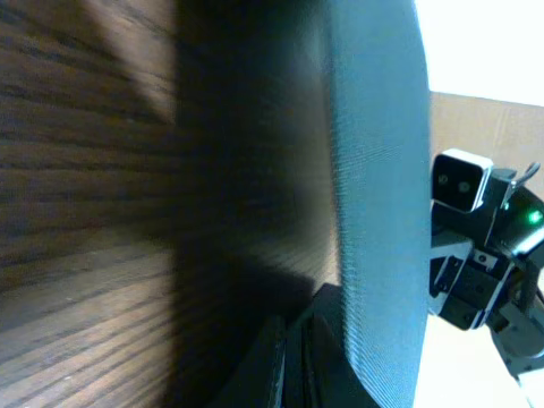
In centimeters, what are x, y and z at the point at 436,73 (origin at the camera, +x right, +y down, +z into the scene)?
(34.8, -27.6, 75.2)

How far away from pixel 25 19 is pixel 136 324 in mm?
79

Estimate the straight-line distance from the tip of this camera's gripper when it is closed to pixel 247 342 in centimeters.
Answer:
10.6

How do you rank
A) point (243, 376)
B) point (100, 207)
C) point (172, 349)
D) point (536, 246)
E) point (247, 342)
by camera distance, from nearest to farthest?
point (243, 376)
point (100, 207)
point (172, 349)
point (247, 342)
point (536, 246)

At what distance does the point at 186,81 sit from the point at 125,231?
43 mm

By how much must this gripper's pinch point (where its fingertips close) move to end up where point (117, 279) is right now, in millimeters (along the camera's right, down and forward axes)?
(-45, -14, 2)

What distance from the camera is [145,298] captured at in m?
0.109

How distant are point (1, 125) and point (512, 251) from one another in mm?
378

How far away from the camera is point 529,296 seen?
12.68 inches

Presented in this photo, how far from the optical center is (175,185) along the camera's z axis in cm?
10.8

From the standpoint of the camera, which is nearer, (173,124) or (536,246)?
(173,124)

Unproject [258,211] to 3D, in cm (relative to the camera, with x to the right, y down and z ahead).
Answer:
(-0.6, 0.3, 16.6)

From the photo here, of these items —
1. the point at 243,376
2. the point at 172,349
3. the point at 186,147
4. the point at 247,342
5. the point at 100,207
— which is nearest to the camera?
the point at 243,376

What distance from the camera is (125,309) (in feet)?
0.337

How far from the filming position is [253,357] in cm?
7.0

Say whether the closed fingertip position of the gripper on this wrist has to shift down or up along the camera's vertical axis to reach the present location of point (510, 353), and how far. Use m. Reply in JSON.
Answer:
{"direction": "down", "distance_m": 0.106}

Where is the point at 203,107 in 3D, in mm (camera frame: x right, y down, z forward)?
(-20, -29, 111)

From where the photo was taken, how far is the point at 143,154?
0.094 meters

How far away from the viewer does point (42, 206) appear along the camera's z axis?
74mm

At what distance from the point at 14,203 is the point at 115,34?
0.039 m

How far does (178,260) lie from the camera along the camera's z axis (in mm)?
119

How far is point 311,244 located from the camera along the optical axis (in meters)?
0.260

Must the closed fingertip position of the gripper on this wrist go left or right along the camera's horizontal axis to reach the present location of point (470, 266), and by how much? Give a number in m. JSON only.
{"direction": "right", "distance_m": 0.155}

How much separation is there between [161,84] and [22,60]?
3.3 cm

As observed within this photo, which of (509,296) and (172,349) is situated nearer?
(172,349)

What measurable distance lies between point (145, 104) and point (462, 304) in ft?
0.913

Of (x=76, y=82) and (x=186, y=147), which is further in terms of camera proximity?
(x=186, y=147)
